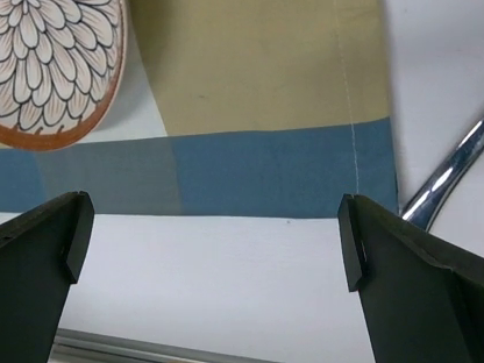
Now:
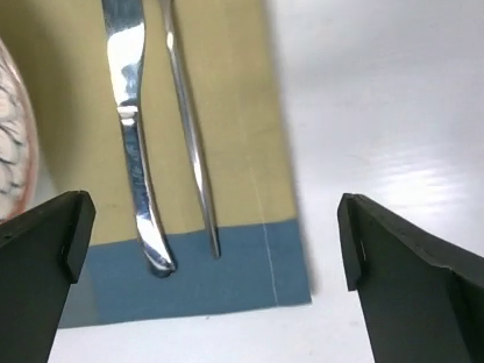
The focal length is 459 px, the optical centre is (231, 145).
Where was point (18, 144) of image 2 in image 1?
[113, 28]
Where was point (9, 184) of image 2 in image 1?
[105, 67]
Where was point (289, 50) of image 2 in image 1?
out of view
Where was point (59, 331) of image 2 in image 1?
[148, 218]
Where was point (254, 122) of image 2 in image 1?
[350, 10]
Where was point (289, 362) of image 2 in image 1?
hidden
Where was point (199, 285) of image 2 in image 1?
[280, 187]
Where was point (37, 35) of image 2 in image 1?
out of view
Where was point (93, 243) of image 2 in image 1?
[181, 135]
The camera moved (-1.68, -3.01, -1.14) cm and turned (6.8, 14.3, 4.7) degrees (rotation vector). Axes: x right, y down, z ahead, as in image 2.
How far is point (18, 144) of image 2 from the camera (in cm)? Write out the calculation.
Match in image 1: (113, 28)
Lens distortion: small
With the camera's turn undone = (113, 28) rotated by (-6.8, -14.3, -4.7) degrees = (-24, 91)
Shift in y = 91 - 144 = -53 px
Pixels from centre = 91 - 145 = -54 px
Depth = (focal length * move down - pixels from centre * move ahead) / shift = (459 * (-3.01) - (-54) * (-1.14)) / (-53) = (-1381.59 - 61.56) / (-53) = -1443.15 / (-53) = 27.2 cm
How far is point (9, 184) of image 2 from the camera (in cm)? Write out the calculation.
Match in image 1: (105, 67)
Lens distortion: small
With the camera's turn undone = (105, 67) rotated by (-6.8, -14.3, -4.7) degrees = (-32, 134)
Shift in y = 134 - 184 = -50 px
Pixels from centre = 134 - 145 = -11 px
Depth = (focal length * move down - pixels from centre * move ahead) / shift = (459 * (-3.01) - (-11) * (-1.14)) / (-50) = (-1381.59 - 12.54) / (-50) = -1394.13 / (-50) = 27.9 cm
